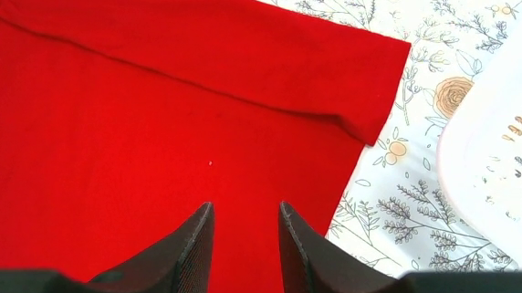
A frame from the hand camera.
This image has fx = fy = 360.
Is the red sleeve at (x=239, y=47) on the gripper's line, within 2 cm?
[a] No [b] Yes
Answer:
[a] No
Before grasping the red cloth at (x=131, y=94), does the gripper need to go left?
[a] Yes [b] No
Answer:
[a] Yes
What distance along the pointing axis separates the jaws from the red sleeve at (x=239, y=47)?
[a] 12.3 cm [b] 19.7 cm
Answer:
[b] 19.7 cm
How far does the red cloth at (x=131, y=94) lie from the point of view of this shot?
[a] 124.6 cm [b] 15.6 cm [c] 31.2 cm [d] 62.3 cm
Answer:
[c] 31.2 cm
